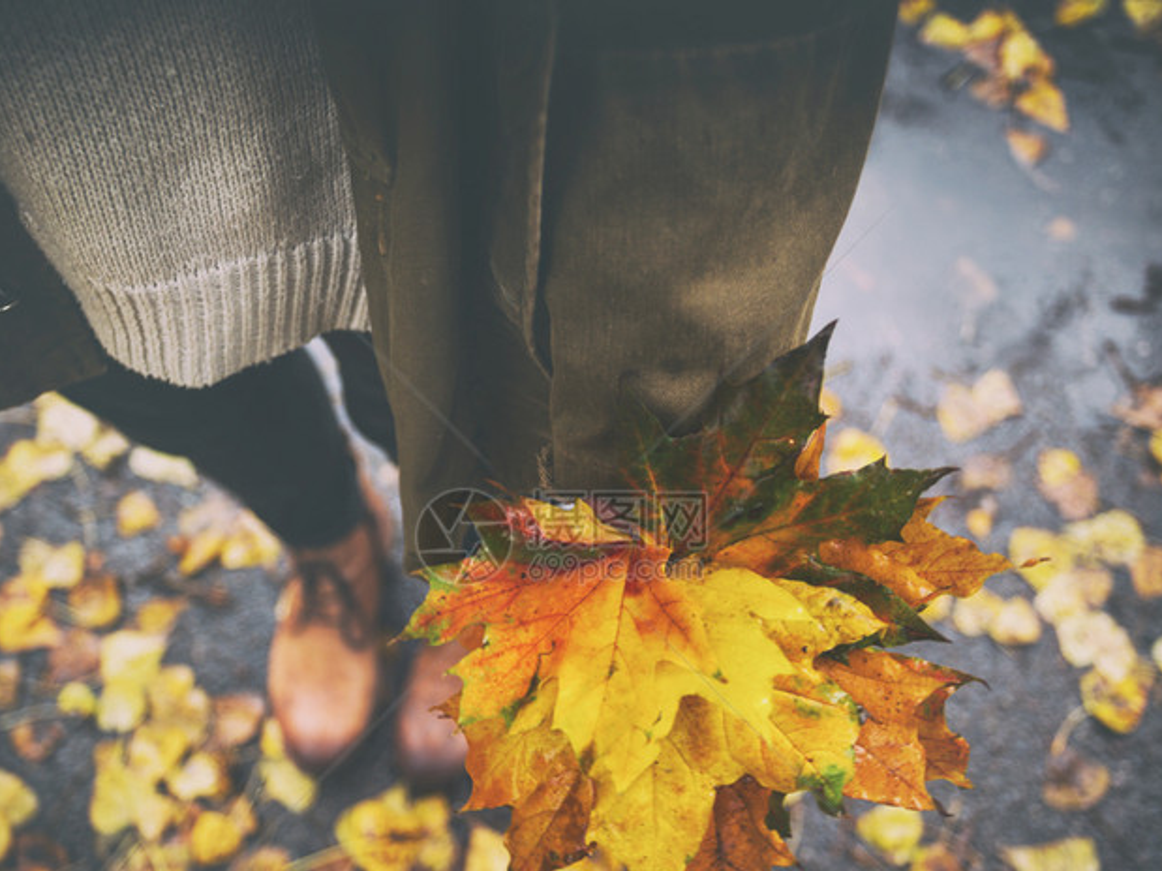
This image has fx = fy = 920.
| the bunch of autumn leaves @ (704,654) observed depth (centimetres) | 38.0 |
